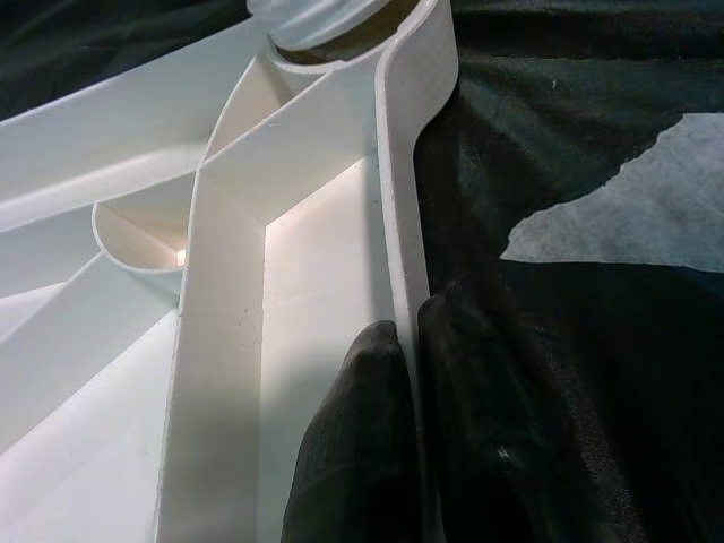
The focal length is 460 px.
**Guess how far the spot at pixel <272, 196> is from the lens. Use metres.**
0.156 m

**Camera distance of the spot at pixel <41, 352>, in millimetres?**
166 mm

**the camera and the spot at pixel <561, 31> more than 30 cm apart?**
no

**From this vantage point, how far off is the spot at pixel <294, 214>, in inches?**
6.2 in

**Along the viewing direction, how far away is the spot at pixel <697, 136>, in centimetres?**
11.1 cm

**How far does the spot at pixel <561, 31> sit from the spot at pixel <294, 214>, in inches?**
3.9 in

